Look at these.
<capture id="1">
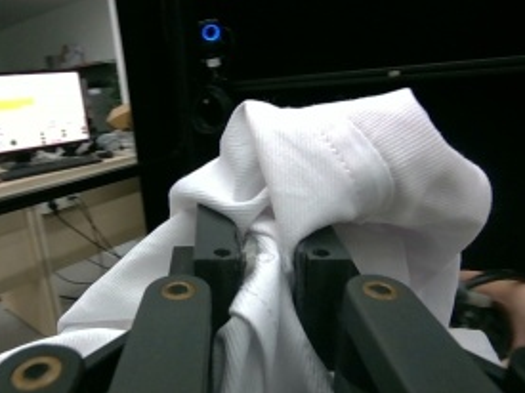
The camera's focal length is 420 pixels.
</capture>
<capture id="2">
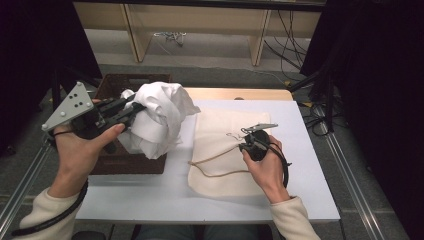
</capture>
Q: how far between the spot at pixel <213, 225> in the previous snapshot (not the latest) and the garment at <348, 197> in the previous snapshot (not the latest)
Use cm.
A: 3.0 cm or so.
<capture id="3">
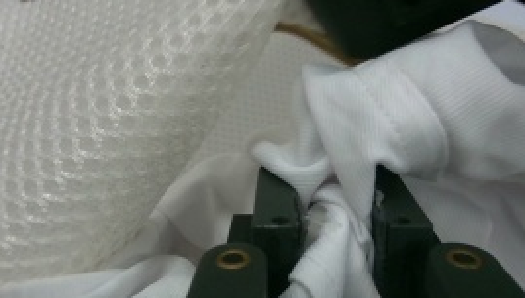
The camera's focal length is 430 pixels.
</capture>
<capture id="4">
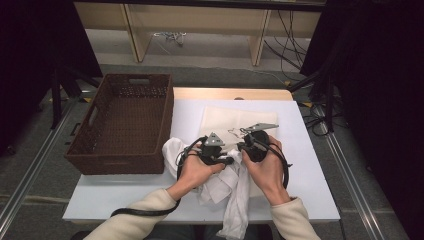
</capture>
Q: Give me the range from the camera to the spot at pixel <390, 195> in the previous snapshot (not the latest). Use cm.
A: Maybe 8.1 cm.
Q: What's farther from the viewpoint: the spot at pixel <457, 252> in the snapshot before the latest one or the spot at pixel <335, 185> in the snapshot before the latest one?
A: The spot at pixel <335, 185> in the snapshot before the latest one is the farther one.
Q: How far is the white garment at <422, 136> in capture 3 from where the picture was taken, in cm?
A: Roughly 8.2 cm.
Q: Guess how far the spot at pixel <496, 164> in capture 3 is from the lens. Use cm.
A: Looks like 8.7 cm.
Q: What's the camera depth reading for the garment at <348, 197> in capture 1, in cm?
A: Close to 9.1 cm.
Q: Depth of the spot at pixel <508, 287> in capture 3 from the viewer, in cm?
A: 5.9 cm.
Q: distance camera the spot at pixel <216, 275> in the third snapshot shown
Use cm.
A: I'd estimate 6.4 cm.
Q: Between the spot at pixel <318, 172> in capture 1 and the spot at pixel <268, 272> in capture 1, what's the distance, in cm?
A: Best guess: 2.4 cm.
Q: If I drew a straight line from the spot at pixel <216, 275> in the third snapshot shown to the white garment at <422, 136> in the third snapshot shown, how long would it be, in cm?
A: Somewhere around 4.7 cm.
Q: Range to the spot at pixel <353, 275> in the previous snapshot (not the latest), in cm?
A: About 7.6 cm from the camera.
